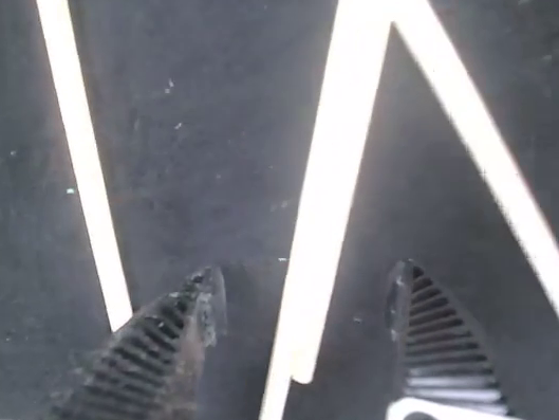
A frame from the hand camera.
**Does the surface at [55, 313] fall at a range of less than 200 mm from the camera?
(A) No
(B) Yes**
B

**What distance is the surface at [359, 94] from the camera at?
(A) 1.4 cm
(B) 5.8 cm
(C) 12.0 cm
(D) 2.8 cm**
C

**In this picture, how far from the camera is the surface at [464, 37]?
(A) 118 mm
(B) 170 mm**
A

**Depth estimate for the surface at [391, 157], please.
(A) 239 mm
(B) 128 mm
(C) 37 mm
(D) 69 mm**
B

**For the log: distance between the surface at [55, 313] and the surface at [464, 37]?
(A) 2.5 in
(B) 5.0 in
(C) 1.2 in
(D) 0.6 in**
B

